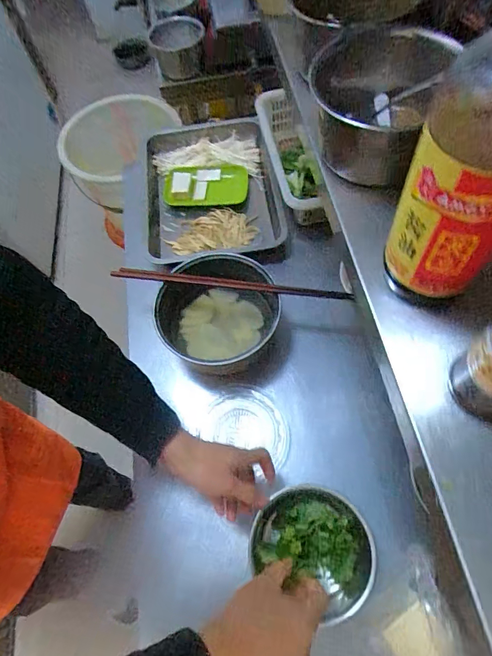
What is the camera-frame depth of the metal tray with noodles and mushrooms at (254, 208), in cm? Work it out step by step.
Edge pixels: (217, 122), (217, 252)
True size parallel to the image plane ≈ 29.1 cm
Size in pixels = 252 - 122 = 130 px
Focal length ≈ 390 px
Depth = focal length * true size / size in pixels = 390 * 29.1 / 130 = 87.3 cm
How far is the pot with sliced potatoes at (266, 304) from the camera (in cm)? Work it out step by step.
Edge pixels: (154, 314), (281, 314)
True size parallel to the image plane ≈ 22.2 cm
Size in pixels = 281 - 154 = 127 px
Depth = focal length * true size / size in pixels = 390 * 22.2 / 127 = 68.2 cm
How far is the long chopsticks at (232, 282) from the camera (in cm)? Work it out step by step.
Edge pixels: (111, 272), (353, 296)
True size parallel to the image plane ≈ 40.6 cm
Size in pixels = sqrt((353 - 111)^2 + (296 - 272)^2) = 243 px
Depth = focal length * true size / size in pixels = 390 * 40.6 / 243 = 65.2 cm
